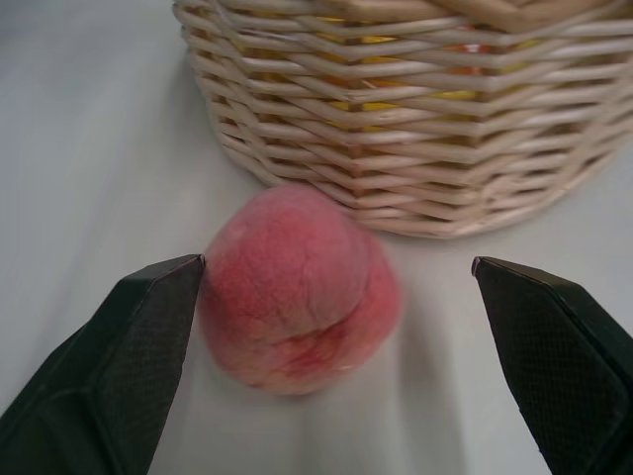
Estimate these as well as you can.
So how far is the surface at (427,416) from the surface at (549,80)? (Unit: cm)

About 10.5 cm

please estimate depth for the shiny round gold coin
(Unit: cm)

Shiny round gold coin not found

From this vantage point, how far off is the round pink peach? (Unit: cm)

About 9.1 cm

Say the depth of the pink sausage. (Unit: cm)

Pink sausage not found

